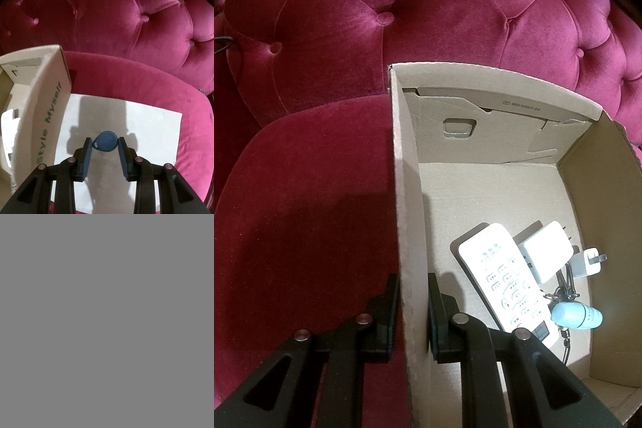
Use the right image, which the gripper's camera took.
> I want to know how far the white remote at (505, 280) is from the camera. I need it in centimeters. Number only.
14.9
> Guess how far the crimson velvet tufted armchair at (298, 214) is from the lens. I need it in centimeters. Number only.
18.6
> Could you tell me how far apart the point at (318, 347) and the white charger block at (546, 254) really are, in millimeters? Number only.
180
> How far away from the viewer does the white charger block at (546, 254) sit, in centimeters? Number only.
15.7
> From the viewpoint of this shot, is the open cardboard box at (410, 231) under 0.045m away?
nope
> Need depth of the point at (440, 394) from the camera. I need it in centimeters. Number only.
12.7
